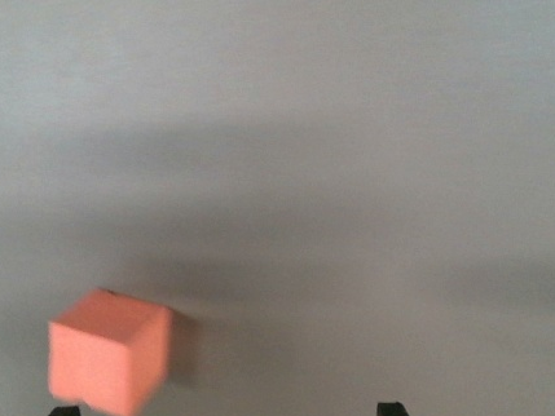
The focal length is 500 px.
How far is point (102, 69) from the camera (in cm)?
34.5
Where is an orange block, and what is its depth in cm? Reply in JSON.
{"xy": [109, 353], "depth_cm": 32.0}
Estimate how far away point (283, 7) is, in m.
0.305
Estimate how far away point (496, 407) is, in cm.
34.2
